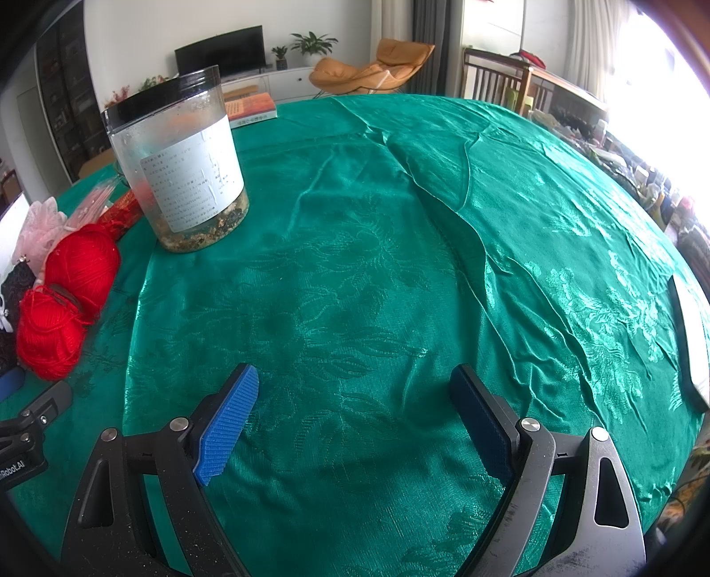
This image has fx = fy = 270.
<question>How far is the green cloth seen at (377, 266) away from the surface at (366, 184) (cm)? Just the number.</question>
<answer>9</answer>
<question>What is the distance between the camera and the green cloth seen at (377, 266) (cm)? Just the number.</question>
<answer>16</answer>
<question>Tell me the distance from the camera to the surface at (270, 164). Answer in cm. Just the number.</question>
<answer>25</answer>
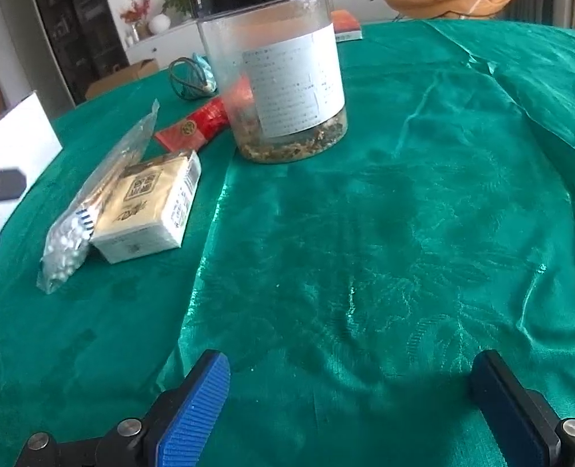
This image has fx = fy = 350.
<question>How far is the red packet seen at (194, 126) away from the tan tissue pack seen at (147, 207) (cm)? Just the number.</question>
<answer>10</answer>
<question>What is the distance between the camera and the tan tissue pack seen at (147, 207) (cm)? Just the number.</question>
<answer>19</answer>
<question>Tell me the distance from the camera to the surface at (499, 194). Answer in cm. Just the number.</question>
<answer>17</answer>
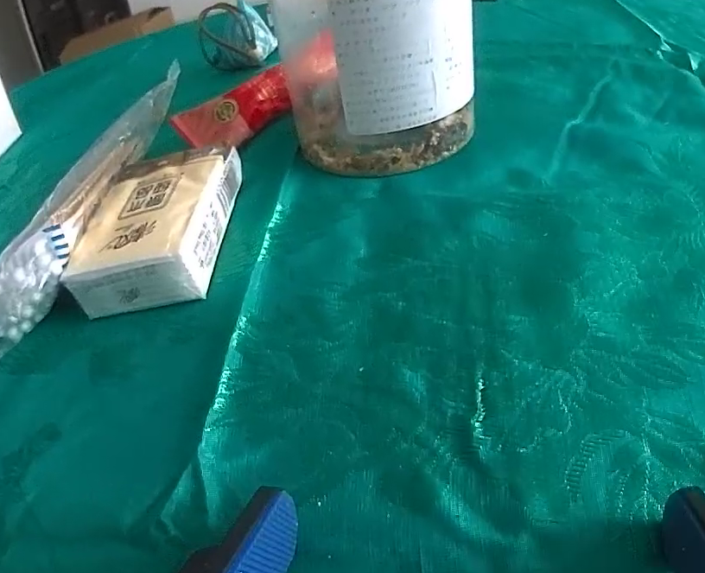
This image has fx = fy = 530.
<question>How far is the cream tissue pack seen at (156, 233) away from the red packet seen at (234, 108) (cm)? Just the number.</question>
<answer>11</answer>
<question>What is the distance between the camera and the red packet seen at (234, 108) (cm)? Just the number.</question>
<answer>26</answer>
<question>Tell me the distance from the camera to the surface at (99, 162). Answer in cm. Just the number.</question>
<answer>21</answer>
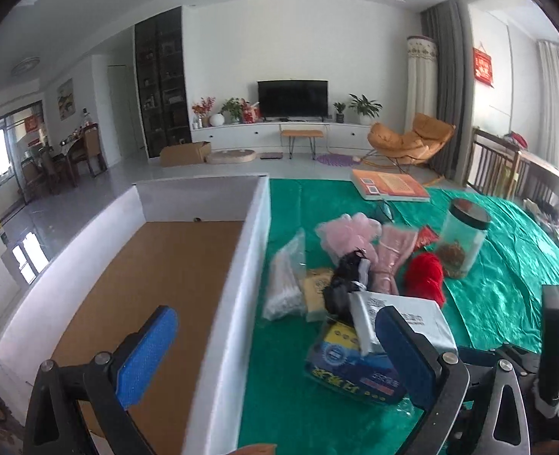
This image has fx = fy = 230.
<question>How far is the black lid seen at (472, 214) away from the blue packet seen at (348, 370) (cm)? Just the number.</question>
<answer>30</answer>
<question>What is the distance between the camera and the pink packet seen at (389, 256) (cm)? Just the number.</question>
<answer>32</answer>
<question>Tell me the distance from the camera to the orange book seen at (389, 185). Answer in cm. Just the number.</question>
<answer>61</answer>
